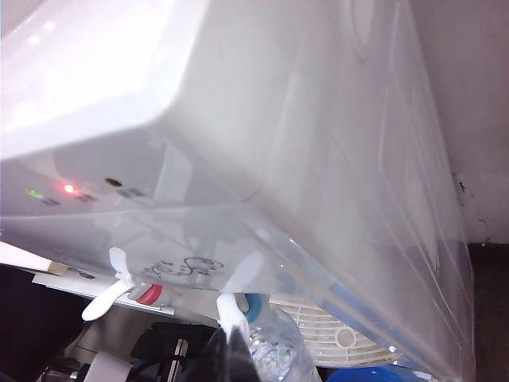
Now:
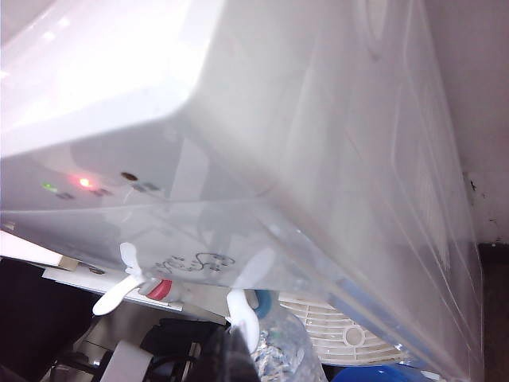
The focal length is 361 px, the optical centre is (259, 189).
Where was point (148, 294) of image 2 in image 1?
[138, 298]
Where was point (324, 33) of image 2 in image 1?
[309, 37]
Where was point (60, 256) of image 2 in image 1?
[49, 262]
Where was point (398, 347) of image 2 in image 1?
[389, 348]
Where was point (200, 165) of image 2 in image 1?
[184, 171]
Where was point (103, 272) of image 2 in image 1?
[93, 277]
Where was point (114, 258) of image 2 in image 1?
[104, 263]
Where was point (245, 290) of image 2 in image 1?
[235, 294]
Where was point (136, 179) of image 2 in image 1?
[120, 185]
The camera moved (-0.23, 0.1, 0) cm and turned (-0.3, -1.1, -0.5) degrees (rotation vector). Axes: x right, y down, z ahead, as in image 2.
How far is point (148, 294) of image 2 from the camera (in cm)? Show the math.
Same point in image 1: (138, 298)
Lens distortion: small
Corrected for the turn = (138, 298) rotated by (0.3, 1.1, 0.5) degrees = (145, 294)
Disparity in x = 145 − 148 = -3 px, too small to triangulate
Estimated depth ≈ 31.1 cm
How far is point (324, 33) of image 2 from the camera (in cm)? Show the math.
Same point in image 1: (309, 37)
Lens distortion: small
Corrected for the turn = (309, 37) rotated by (0.3, 1.1, 0.5) degrees = (318, 35)
Disparity in x = 318 − 324 = -6 px, too small to triangulate
Estimated depth ≈ 14.0 cm
